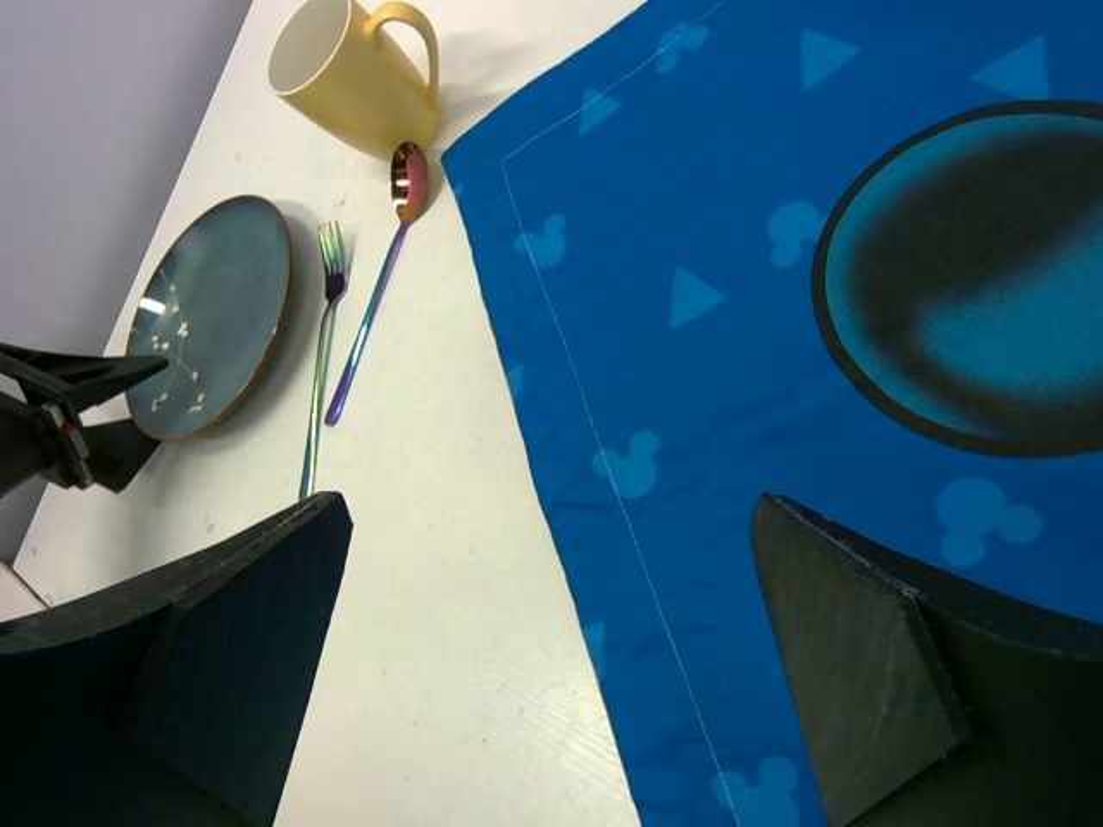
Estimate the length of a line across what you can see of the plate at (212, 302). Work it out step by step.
True size ~ 21.2 cm
Opposite edges: (150, 435), (266, 203)
Size in the image = sqrt((266 - 150)**2 + (435 - 203)**2) = 259 px
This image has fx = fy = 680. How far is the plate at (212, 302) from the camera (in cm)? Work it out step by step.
Depth = focal length * true size / size in the image = 680 * 21.2 / 259 = 55.7 cm
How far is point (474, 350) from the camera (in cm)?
42.3
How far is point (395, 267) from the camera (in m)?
0.485
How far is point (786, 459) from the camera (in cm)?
30.3
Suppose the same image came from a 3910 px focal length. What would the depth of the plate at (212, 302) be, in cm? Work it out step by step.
Depth = focal length * true size / size in the image = 3910 * 21.2 / 259 = 320.0 cm
